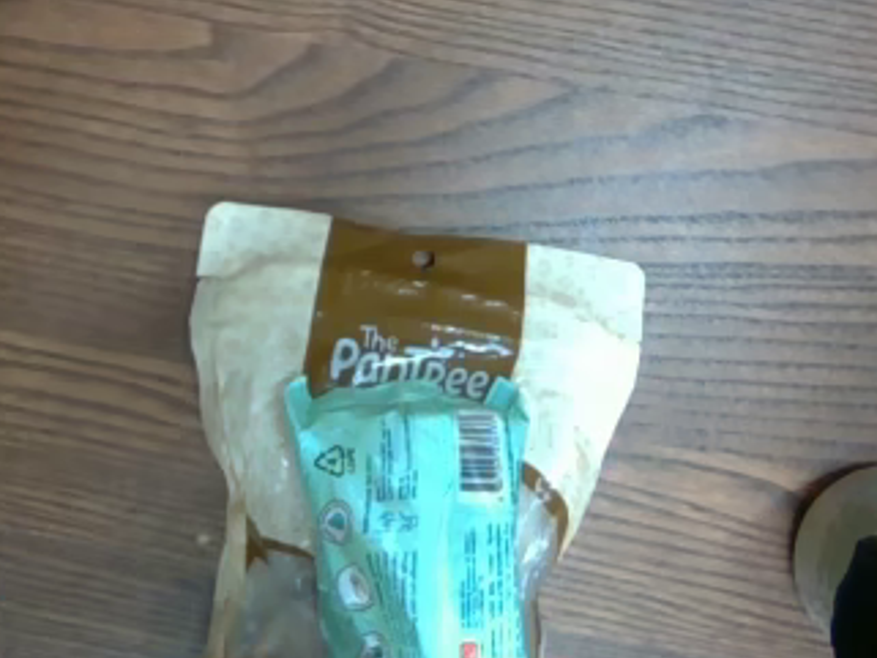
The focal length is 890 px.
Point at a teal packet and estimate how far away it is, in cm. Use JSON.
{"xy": [408, 449], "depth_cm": 26.6}
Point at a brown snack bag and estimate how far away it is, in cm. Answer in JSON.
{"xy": [348, 304], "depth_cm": 29.2}
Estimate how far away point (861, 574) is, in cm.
9.1
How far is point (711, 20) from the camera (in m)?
0.315
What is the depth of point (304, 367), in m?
0.285
